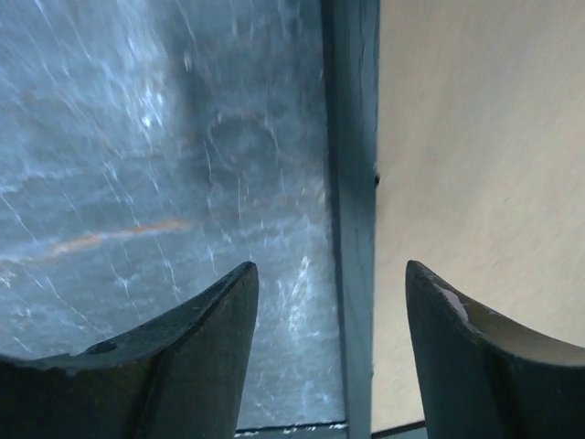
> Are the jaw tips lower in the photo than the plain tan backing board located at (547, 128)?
yes
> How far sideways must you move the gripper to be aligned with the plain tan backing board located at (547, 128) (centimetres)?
right 8.6 centimeters
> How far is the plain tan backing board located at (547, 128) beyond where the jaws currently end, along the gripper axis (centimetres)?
about 4.5 centimeters
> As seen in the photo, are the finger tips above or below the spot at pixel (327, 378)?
above
